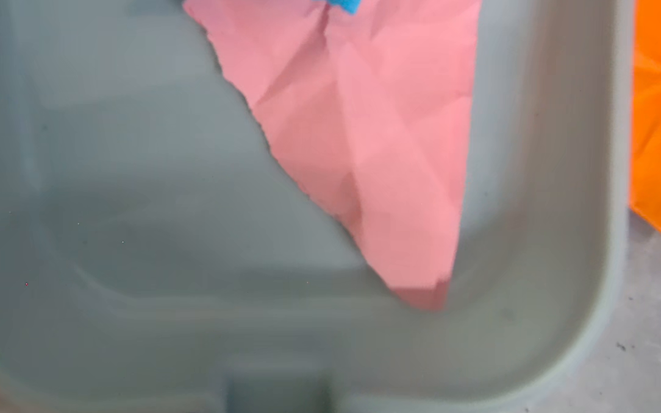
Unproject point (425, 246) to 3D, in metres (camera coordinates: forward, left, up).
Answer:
(0.099, -0.021, -0.008)

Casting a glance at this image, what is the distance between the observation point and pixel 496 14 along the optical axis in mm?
92

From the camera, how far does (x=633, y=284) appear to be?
13.4 centimetres

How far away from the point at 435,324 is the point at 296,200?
0.040 metres

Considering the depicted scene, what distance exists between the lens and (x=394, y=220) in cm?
9.7

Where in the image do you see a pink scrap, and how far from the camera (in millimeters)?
[391,67], 89 millimeters

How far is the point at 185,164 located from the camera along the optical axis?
0.305ft

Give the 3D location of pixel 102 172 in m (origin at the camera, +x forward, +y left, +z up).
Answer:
(0.091, 0.054, 0.008)

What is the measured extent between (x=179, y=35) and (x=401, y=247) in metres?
0.068

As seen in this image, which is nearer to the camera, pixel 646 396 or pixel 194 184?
pixel 194 184

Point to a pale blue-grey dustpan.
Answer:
(99,161)

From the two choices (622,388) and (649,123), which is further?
(622,388)

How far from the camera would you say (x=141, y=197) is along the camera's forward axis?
9.4 centimetres

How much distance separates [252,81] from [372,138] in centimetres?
2.9

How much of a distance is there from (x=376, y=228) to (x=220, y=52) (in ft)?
0.169

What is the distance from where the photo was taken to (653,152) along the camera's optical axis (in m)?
0.116

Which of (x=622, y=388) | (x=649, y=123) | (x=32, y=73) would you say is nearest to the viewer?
(x=32, y=73)

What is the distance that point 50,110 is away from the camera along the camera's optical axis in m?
0.085

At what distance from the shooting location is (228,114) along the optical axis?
9.1 centimetres
